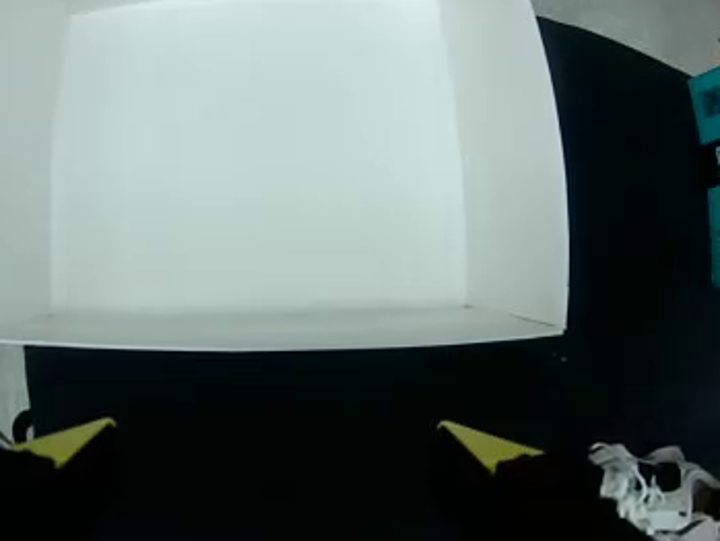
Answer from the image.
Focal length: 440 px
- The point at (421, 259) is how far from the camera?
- Somewhere near 368 mm.
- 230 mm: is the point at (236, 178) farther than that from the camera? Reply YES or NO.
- YES
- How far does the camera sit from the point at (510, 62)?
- Around 272 mm.
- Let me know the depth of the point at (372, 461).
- I'd estimate 364 mm.
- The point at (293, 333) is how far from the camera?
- Maybe 243 mm.
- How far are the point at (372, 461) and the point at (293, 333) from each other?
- approx 189 mm
